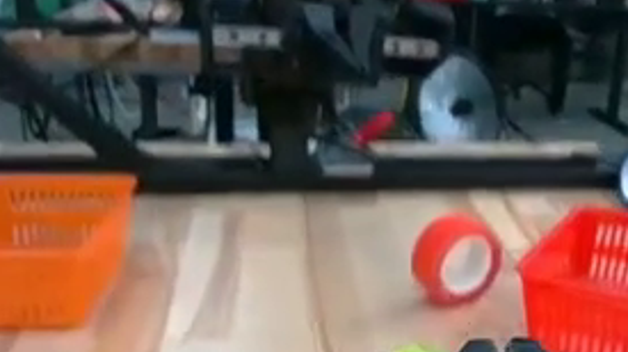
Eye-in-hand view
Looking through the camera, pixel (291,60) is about twenty-three inches away.
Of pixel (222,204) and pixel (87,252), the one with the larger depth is pixel (222,204).
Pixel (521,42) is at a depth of one hundred sixty-three inches.
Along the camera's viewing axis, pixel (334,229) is twenty-six inches out.
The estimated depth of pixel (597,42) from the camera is one hundred sixty-one inches.
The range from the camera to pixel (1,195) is twenty-four inches.
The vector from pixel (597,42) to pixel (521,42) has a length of seventeen inches.
